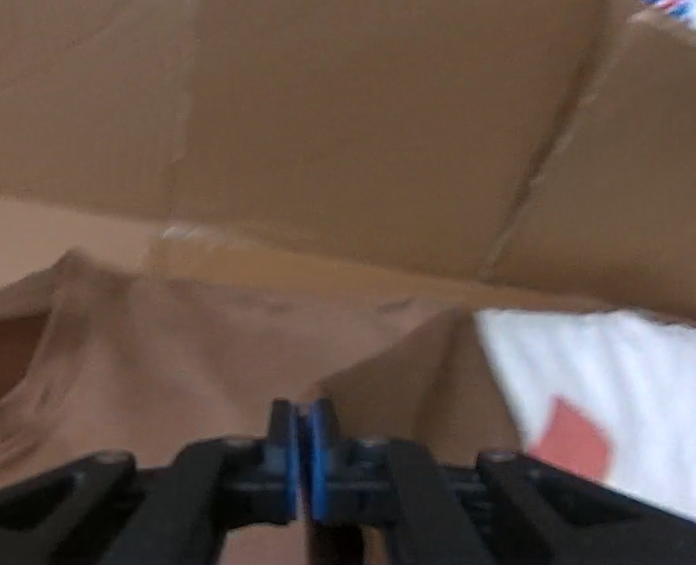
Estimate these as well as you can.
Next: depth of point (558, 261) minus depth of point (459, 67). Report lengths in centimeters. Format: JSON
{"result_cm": 9.1}
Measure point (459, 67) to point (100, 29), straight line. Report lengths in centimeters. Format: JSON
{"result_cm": 20.0}
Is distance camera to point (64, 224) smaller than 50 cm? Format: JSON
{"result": true}
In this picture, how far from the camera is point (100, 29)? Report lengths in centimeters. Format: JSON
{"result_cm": 28.2}
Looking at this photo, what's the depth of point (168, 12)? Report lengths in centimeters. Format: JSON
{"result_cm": 27.8}
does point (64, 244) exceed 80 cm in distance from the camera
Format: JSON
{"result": false}
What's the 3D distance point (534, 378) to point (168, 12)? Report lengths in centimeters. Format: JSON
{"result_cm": 28.7}
